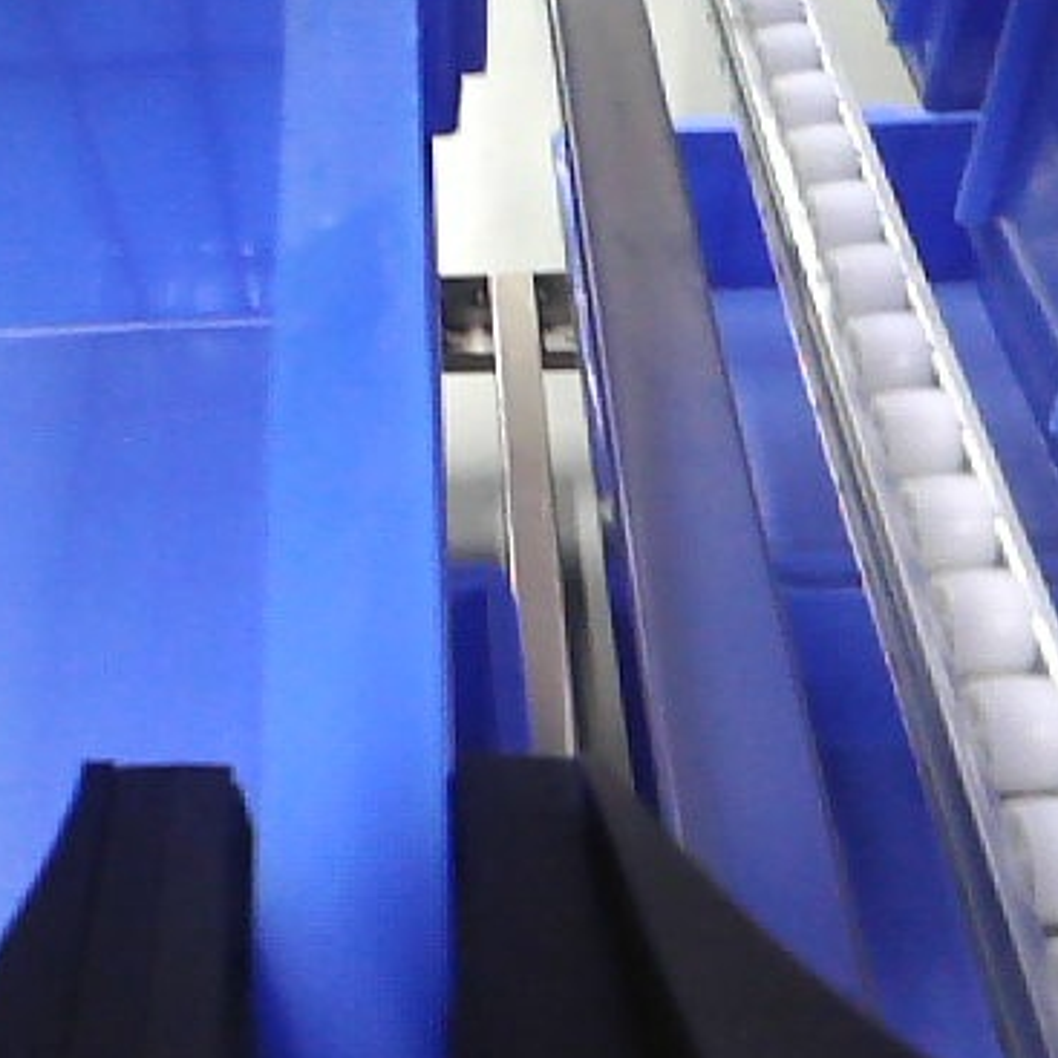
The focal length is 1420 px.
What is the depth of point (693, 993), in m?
0.079
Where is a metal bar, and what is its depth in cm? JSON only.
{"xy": [745, 802], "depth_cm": 31.3}
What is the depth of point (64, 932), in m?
0.089
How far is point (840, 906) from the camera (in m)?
0.293
